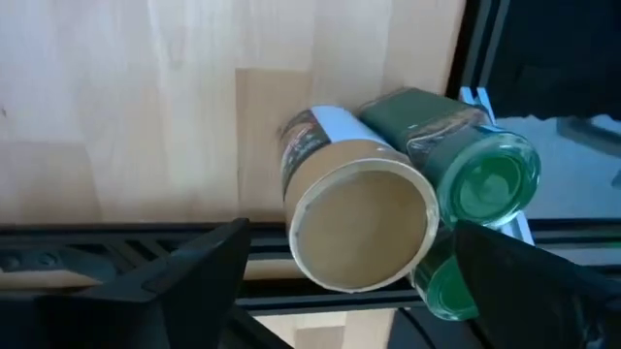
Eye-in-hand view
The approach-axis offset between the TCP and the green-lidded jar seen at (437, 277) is 1.8 centimetres.
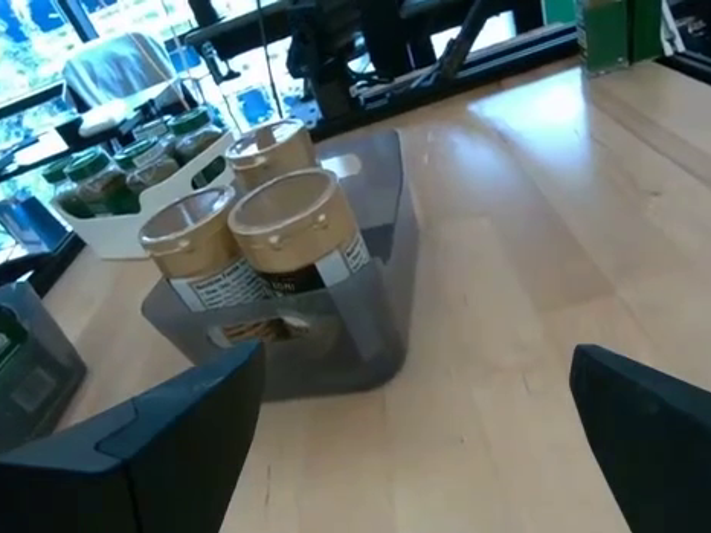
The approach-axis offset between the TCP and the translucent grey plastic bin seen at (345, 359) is 13.9 centimetres.
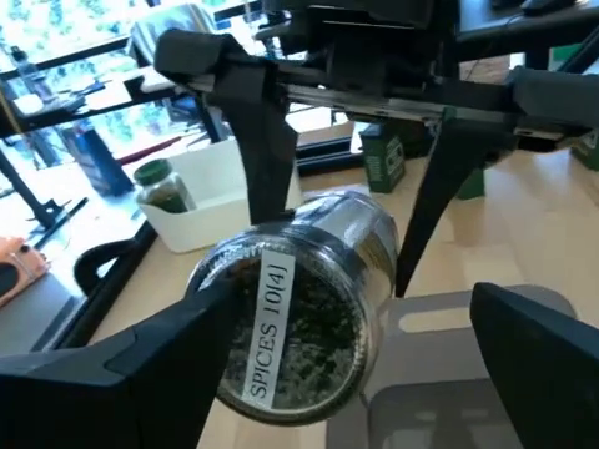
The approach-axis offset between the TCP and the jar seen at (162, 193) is 35.5 centimetres.
